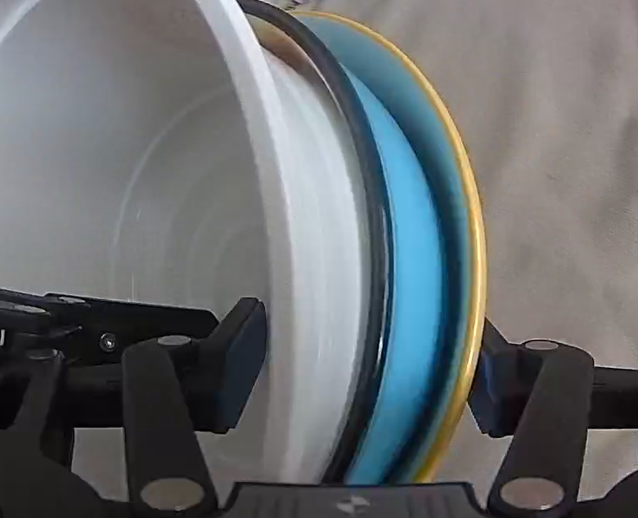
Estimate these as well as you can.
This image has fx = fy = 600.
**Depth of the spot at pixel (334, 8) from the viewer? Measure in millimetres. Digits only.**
463

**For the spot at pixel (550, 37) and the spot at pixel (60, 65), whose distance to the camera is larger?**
spot at pixel (550, 37)

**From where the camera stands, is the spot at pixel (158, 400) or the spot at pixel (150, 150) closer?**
spot at pixel (158, 400)

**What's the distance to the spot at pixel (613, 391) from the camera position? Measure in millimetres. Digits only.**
85

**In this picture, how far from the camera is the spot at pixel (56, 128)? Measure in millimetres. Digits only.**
143

